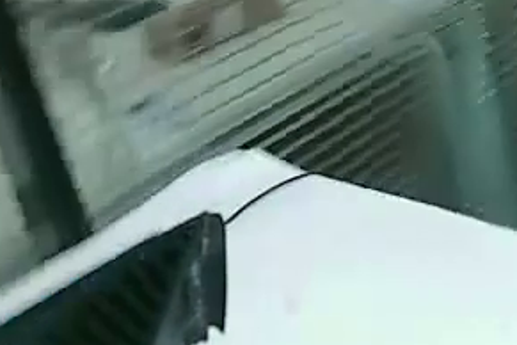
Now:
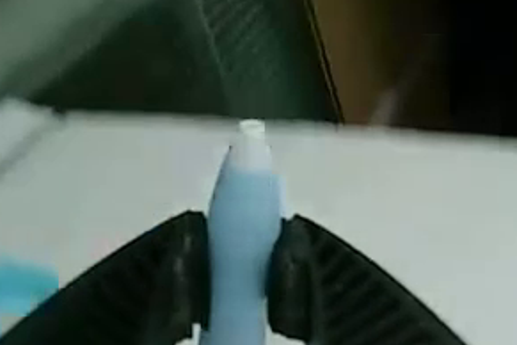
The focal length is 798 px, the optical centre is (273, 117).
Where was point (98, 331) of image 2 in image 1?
on the gripper
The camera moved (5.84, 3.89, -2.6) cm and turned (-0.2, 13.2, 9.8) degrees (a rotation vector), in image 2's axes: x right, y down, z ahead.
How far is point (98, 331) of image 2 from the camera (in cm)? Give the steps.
Same point in image 1: it moves with the camera, so can't triangulate
Estimated depth ≈ 10.3 cm
